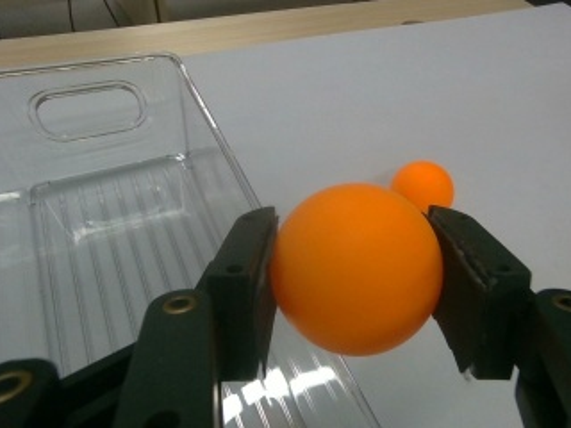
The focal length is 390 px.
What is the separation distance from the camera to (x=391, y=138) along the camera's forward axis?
30.2cm

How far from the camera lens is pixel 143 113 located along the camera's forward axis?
0.23 m

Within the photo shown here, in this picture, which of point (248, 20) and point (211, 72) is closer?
point (211, 72)

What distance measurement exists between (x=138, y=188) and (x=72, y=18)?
3.891ft

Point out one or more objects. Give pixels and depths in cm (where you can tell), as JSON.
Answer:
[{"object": "clear plastic bin", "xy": [70, 214]}, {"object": "orange ball", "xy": [355, 268], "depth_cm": 6.9}, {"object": "white desk", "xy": [514, 116], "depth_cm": 33.8}]

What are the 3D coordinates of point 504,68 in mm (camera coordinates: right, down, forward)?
(231, -154, 390)

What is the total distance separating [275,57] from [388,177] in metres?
0.16

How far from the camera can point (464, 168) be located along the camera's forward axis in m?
0.29

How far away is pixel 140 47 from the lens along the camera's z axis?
1.239ft

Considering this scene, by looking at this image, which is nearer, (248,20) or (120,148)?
(120,148)

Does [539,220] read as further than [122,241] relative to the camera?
Yes

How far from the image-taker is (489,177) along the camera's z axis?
284mm

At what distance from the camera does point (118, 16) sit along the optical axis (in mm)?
1266

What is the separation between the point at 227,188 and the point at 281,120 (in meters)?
0.08

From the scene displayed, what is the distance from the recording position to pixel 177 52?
38.0 centimetres

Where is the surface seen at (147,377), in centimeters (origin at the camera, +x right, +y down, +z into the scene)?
(-1.8, 2.1, 5.2)

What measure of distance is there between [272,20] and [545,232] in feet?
1.17

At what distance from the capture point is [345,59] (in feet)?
1.20
